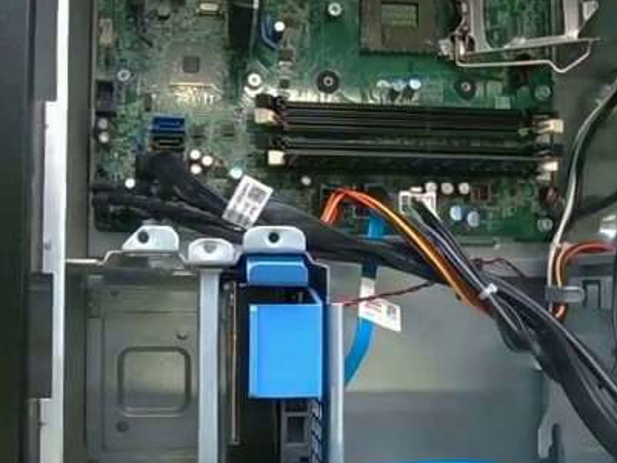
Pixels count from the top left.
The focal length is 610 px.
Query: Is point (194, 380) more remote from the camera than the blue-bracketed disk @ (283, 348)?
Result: yes
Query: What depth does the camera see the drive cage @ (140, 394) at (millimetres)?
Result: 309
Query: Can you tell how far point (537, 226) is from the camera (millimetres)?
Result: 337
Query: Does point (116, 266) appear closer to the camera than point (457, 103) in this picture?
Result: yes
